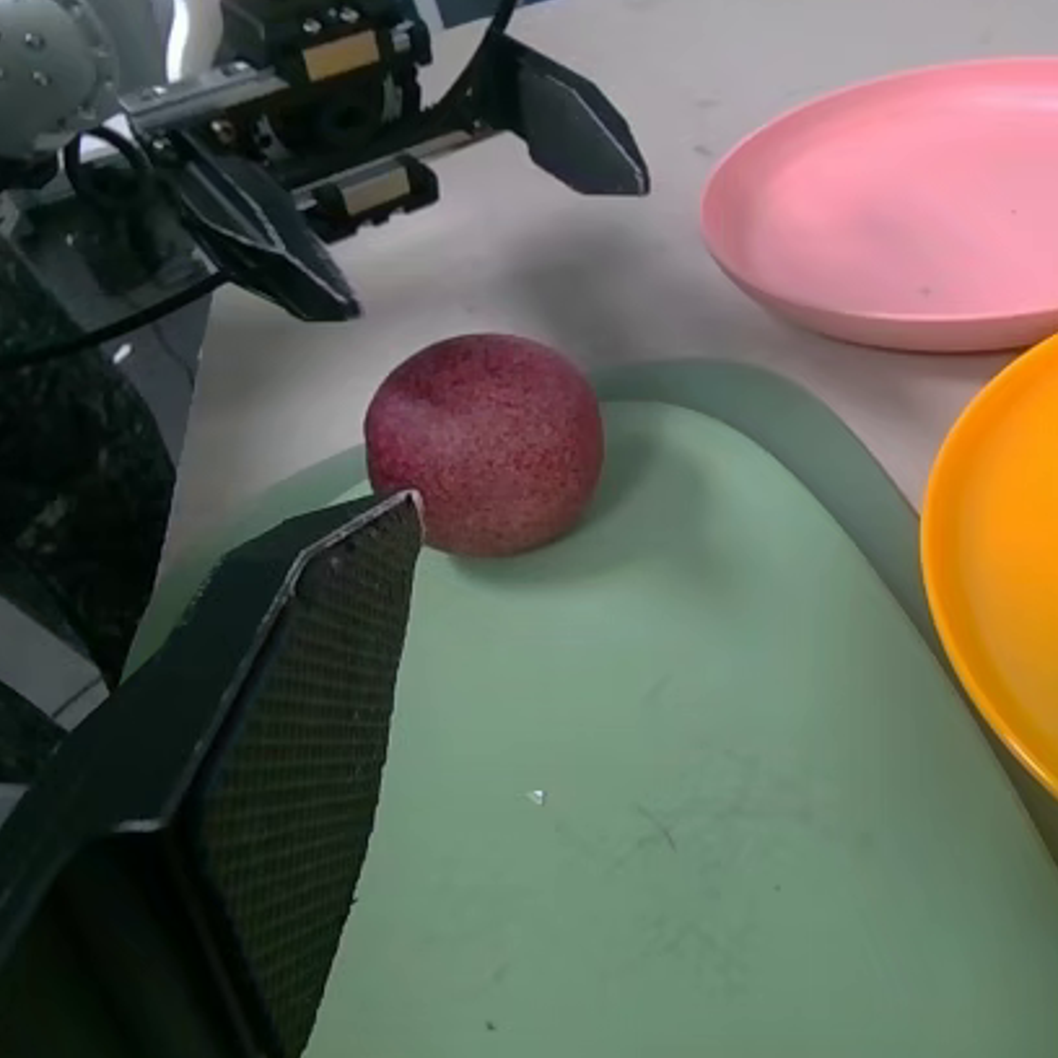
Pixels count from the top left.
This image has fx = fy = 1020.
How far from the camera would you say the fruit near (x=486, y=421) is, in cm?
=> 25.3 cm.
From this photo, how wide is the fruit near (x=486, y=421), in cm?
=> It measures about 5.9 cm.
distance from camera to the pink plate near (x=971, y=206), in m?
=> Roughly 0.372 m from the viewpoint.
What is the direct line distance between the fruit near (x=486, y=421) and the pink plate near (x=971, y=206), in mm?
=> The distance is about 213 mm.
